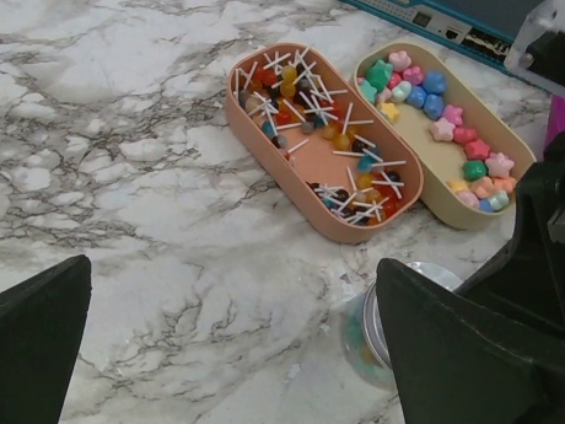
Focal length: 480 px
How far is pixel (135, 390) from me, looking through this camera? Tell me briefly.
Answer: In camera coordinates, pixel (135, 390) has a depth of 33.6 centimeters.
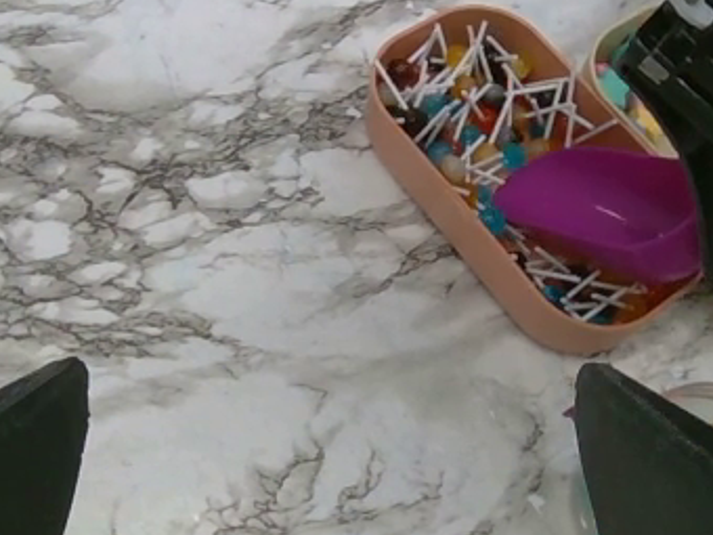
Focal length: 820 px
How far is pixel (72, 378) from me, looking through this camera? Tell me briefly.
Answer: In camera coordinates, pixel (72, 378) has a depth of 14.6 centimeters.
